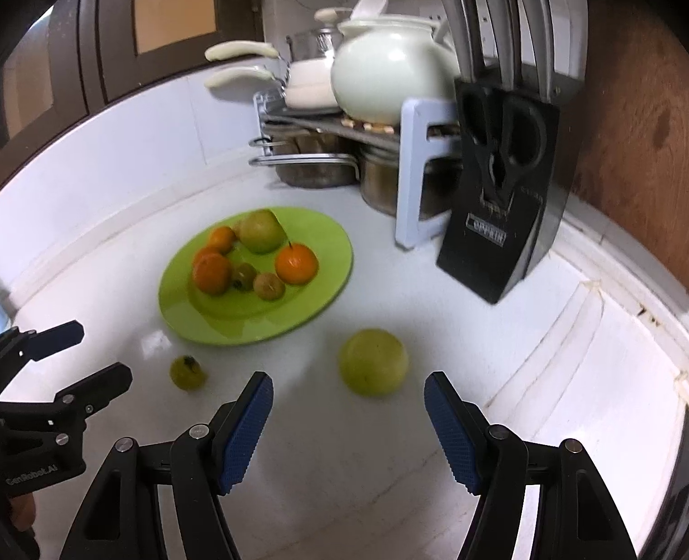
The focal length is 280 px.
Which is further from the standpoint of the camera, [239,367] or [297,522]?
[239,367]

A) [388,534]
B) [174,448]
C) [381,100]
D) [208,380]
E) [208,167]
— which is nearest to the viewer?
[174,448]

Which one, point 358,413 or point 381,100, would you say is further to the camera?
point 381,100

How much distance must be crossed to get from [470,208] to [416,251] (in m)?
0.094

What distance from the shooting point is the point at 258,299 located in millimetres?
261

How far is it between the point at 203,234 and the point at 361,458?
0.319m

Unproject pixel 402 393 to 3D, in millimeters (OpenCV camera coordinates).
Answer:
(43, 83, 192)

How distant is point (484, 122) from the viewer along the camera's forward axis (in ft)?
0.526

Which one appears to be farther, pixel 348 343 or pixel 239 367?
pixel 239 367

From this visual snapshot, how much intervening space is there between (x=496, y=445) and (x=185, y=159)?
0.600 metres

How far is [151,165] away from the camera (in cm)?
41.0

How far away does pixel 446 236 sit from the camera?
0.266 m

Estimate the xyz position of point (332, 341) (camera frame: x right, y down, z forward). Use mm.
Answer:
(-10, 51, 229)

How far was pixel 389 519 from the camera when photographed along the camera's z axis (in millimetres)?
124

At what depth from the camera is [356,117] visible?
274mm

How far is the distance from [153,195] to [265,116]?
26.1 centimetres

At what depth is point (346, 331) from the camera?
23.6 cm

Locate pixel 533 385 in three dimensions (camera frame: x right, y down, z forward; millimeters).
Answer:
(157, 85, 182)

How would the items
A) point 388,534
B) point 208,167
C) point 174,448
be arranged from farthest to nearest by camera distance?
1. point 208,167
2. point 388,534
3. point 174,448

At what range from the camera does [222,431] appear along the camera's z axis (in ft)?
0.232

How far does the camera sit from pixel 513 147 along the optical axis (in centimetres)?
15.2

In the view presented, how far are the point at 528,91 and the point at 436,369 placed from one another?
0.216m

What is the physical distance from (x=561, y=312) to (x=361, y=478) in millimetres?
259
